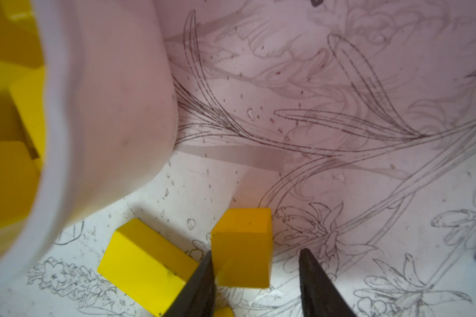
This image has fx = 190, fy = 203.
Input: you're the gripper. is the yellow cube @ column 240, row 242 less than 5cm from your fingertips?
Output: Yes.
